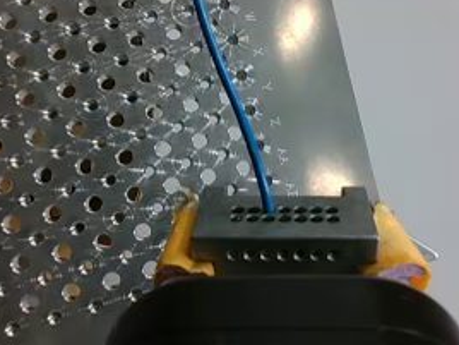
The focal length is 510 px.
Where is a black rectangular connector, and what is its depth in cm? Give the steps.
Pixel: (315, 237)
Edges: (194, 230), (375, 230)
Size in the image = 375 - 194 = 181 px
Real size: about 3.9 cm
Distance = focal length * real size / size in the image = 510 * 3.9 / 181 = 11.0 cm
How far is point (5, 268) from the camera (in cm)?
25.5
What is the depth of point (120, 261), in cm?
26.6
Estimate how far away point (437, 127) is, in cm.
32.4
